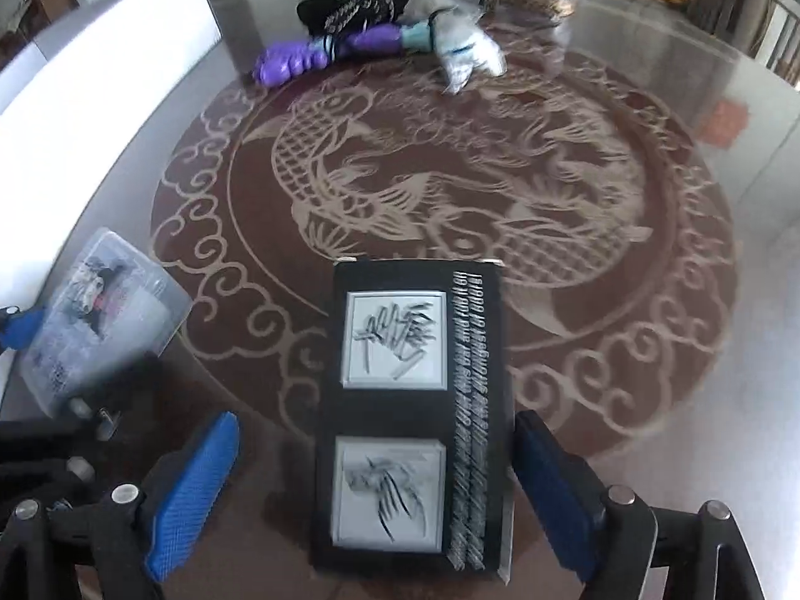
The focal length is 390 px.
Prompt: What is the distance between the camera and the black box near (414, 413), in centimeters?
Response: about 10.4 cm

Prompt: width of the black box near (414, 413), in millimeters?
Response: about 56 mm

